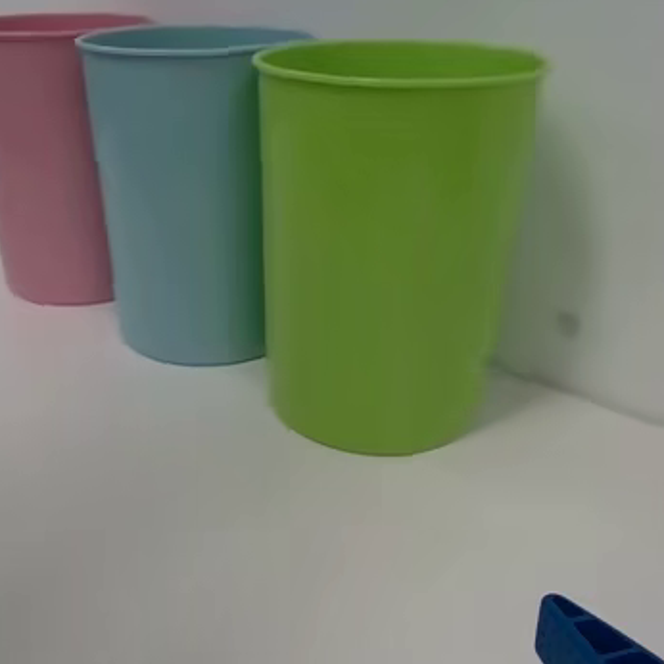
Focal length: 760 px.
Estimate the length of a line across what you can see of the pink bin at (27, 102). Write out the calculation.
True size ≈ 26.3 cm
Opposite edges: (49, 14), (49, 304)
Size in the image = 304 − 14 = 290 px
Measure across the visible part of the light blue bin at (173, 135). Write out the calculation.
True size ≈ 26.5 cm
Opposite edges: (185, 363), (192, 28)
Size in the image = √((192 − 185)² + (363 − 28)²) = 335 px
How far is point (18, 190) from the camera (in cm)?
62.4
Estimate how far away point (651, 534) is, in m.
0.414
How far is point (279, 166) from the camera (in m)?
0.417
